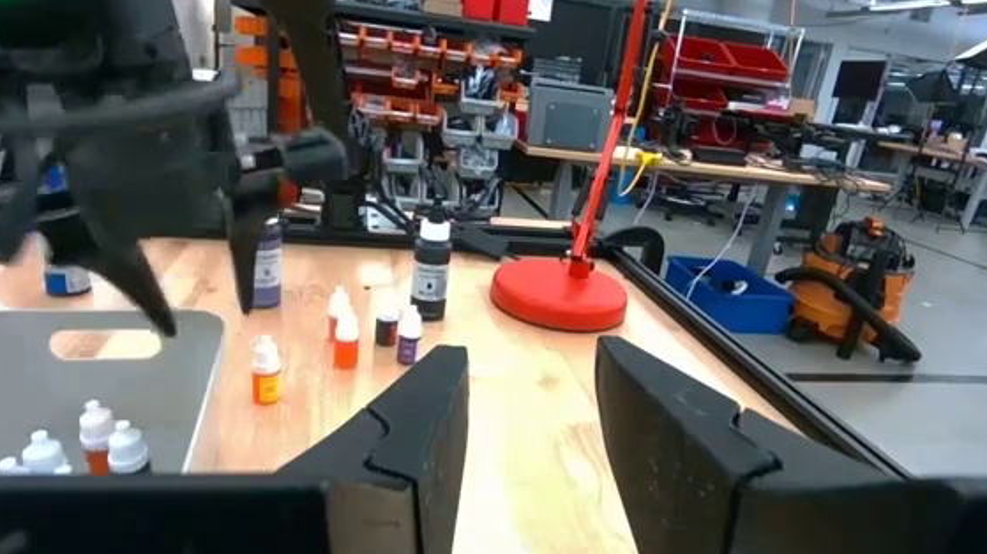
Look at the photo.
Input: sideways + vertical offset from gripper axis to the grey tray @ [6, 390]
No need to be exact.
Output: left: 284 millimeters, down: 128 millimeters
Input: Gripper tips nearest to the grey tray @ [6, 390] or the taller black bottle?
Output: the grey tray
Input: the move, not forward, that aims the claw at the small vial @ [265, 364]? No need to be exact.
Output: left: 154 millimeters, down: 143 millimeters
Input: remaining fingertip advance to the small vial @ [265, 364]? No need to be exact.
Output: about 239 millimeters
